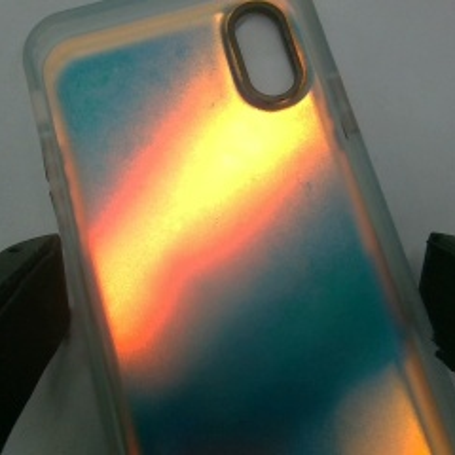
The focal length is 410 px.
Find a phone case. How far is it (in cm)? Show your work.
Pixel: (241, 287)
Endpoints: (68, 289), (382, 200)
Size in the image = √((382 - 68)² + (289 - 200)²) = 326 px
Physical size ≈ 7.9 cm
Depth = focal length × physical size / size in the image = 410 × 7.9 / 326 = 9.9 cm
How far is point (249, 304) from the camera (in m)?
0.098
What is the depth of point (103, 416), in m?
0.090
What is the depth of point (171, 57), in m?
0.109
